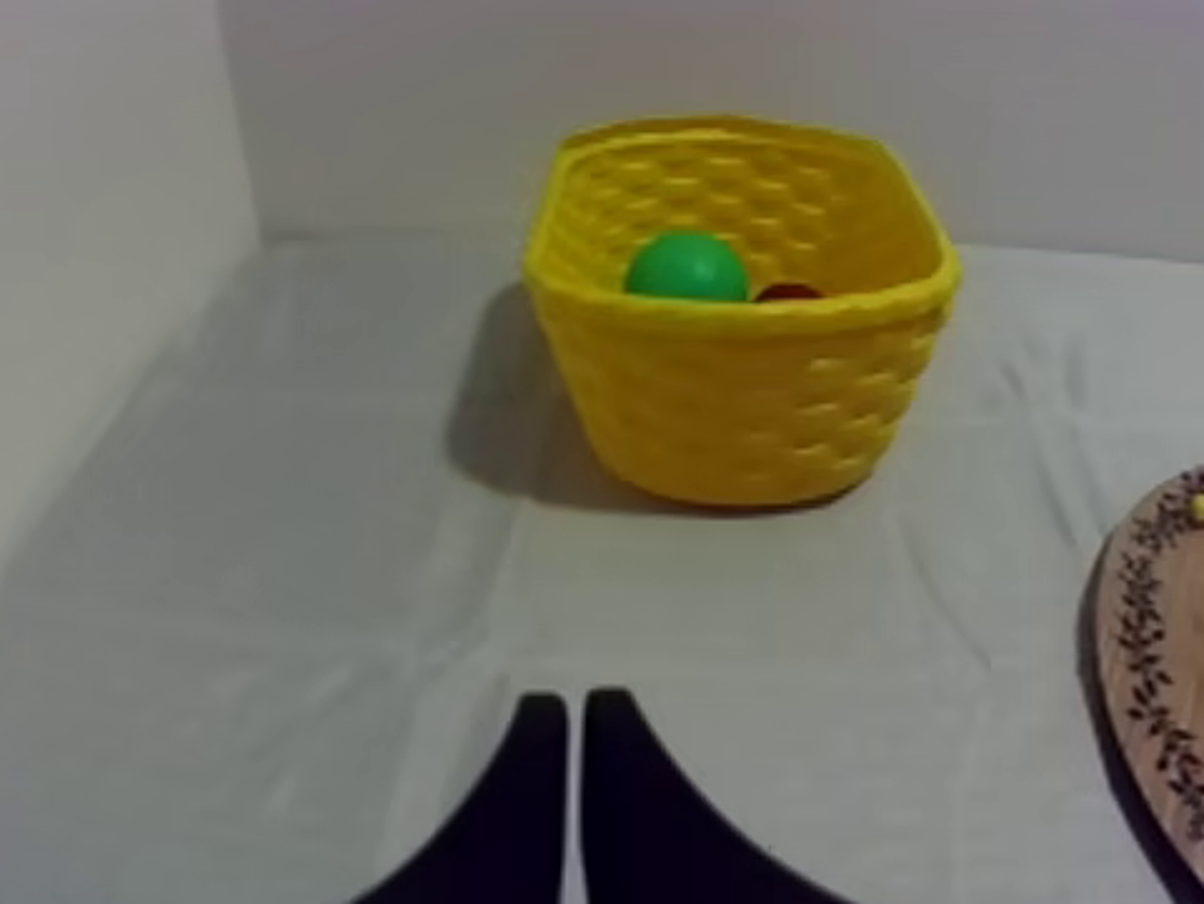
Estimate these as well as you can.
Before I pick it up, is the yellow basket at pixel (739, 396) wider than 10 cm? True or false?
true
